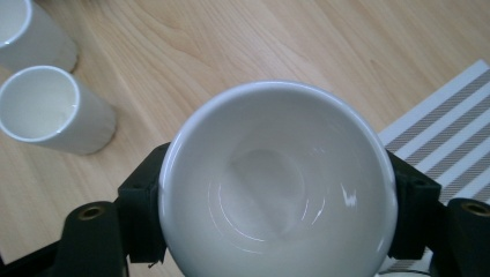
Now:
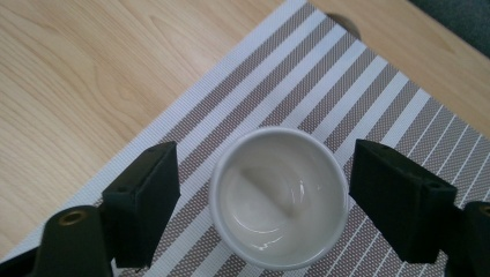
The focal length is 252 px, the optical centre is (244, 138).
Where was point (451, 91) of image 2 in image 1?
out of view
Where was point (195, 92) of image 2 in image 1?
[400, 125]
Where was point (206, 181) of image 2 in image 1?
hidden
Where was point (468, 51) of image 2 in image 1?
out of view
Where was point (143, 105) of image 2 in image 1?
hidden
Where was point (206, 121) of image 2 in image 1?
[406, 148]
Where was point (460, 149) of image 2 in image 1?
out of view
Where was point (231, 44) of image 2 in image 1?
[427, 93]
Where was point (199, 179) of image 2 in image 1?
hidden
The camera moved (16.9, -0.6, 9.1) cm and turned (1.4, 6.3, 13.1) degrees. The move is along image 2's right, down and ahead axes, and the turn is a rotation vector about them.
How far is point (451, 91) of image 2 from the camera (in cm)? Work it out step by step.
In image 1: out of view, so can't triangulate
Estimated depth ≈ 22.1 cm
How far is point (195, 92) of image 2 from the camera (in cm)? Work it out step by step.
In image 1: (400, 125)
Lens distortion: small
With the camera's turn undone = (400, 125) rotated by (-1.4, -6.3, -13.1) degrees = (358, 102)
Parallax in x = 358 - 195 = 163 px
Pixels from centre = 358 - 244 = 114 px
Depth = (focal length * move right - pixels from centre * move ahead) / parallax = (252 * 16.9 - 114 * 9.1) / 163 = (4258.8 - 1037.4) / 163 = 3221.4 / 163 = 19.8 cm
